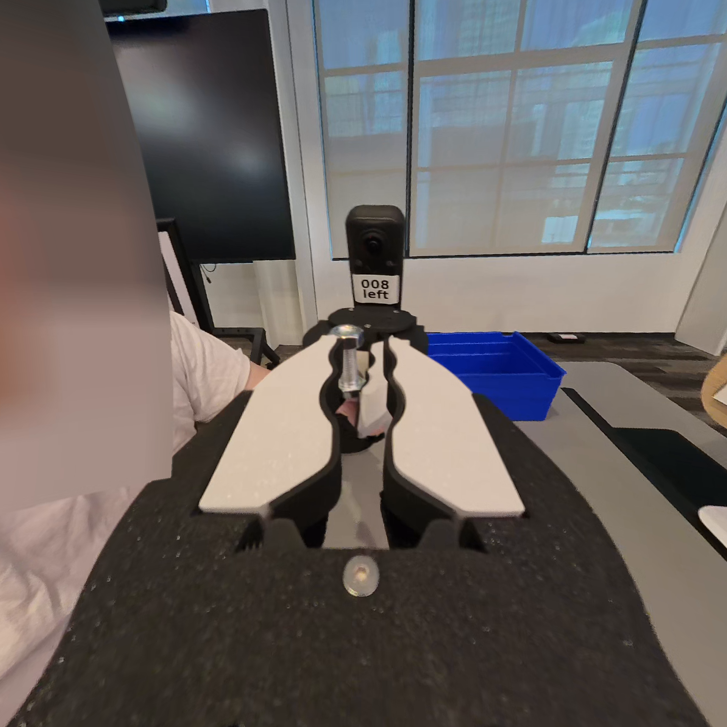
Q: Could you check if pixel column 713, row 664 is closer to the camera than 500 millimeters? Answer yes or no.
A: yes
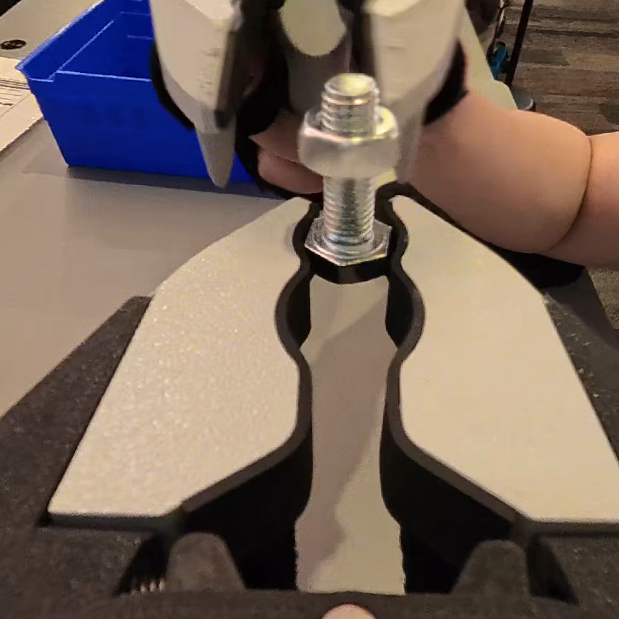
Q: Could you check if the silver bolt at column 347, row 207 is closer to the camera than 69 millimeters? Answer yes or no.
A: no
